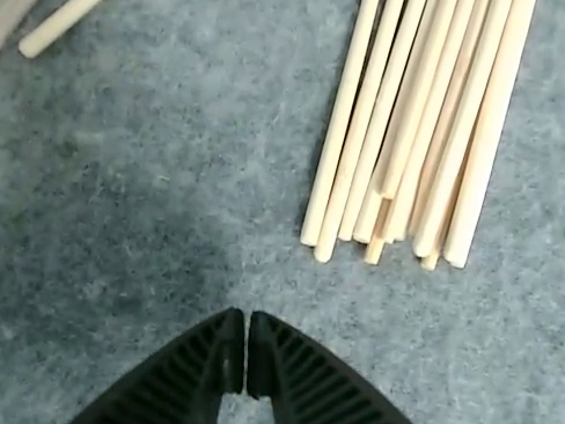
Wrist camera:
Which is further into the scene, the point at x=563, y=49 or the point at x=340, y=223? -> the point at x=563, y=49
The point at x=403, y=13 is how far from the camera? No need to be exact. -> around 18 centimeters
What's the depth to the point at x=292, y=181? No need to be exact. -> around 16 centimeters
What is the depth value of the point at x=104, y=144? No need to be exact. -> around 16 centimeters
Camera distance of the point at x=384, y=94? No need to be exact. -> around 17 centimeters
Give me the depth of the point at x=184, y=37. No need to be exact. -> around 17 centimeters
